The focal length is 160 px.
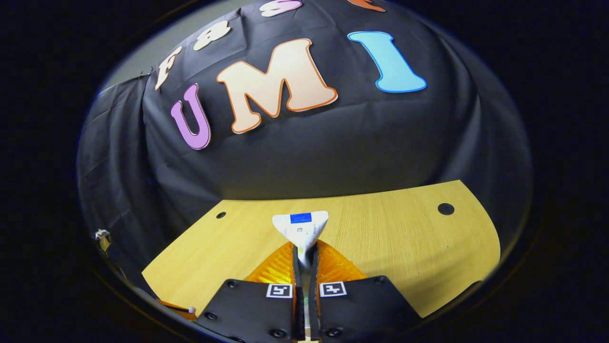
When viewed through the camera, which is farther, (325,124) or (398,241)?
(325,124)

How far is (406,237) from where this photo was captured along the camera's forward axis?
0.26m

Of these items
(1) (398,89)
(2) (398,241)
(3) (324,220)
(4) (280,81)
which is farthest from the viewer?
(4) (280,81)

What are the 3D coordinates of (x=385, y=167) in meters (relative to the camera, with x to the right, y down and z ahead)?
(0.247, -0.026, 0.422)

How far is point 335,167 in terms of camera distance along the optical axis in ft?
1.54

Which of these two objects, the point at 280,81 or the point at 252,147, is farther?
the point at 252,147

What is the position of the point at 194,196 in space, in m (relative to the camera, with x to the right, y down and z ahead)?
(-0.644, 0.136, 0.712)

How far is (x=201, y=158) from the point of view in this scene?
59.2 centimetres

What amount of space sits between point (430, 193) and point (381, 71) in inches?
17.15

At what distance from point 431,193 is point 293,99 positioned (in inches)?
21.03

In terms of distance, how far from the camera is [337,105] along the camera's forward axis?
38.4cm

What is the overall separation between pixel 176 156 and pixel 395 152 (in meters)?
1.04

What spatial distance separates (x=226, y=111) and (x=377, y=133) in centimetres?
51.4

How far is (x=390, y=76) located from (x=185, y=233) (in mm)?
1039

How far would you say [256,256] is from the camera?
13.17 inches

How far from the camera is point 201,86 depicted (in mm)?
412

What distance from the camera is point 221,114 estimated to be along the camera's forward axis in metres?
0.47

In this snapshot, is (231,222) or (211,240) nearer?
(211,240)

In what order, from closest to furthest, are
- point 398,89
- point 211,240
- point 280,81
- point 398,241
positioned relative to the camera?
point 398,241 < point 398,89 < point 280,81 < point 211,240

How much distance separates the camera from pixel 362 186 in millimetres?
474

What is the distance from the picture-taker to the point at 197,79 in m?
0.40

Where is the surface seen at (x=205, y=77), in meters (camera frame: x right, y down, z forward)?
(-0.405, -0.450, 0.391)

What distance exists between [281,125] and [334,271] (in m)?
0.46
